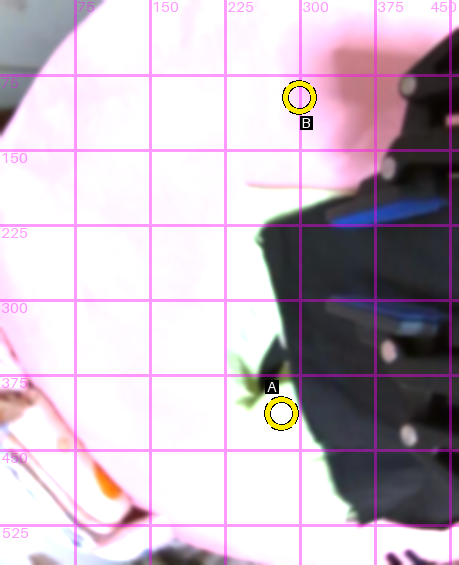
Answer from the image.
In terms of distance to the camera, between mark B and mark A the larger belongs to mark A.
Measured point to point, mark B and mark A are 304 mm apart.
